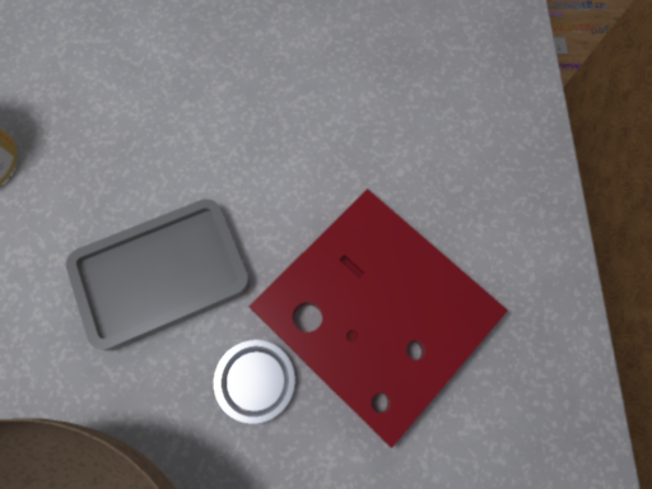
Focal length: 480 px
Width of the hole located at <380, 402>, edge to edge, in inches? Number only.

0.6

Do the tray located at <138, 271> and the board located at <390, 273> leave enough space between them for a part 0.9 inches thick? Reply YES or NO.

NO

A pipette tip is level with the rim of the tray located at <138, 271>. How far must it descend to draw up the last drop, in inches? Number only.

0.3

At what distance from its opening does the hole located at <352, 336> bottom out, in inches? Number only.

0.2

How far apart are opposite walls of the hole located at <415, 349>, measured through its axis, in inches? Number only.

0.6

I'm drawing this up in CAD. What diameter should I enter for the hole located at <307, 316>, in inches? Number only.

0.9

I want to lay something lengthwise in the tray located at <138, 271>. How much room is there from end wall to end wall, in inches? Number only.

4.4

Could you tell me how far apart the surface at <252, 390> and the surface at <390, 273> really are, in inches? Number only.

5.4

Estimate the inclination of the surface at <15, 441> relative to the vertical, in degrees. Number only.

29

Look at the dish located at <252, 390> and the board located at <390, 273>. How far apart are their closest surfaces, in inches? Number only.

0.2

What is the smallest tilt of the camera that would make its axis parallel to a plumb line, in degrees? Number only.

17

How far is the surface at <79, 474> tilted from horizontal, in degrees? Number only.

41

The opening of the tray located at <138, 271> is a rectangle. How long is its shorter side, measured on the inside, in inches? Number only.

2.7

